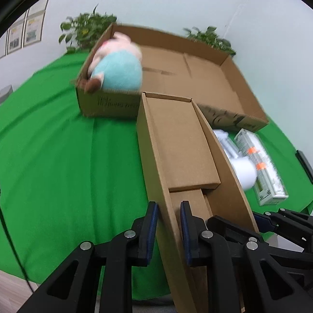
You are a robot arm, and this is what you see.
The front-to-back separation from the narrow carton at (x=182, y=144) back to the point at (x=165, y=65) is 21.0 cm.
A string stretched from the narrow carton at (x=182, y=144) to the point at (x=165, y=65) would measure 33.7 cm.
A string stretched from the desk at (x=61, y=156) to the point at (x=216, y=178) would measure 22.8 cm.
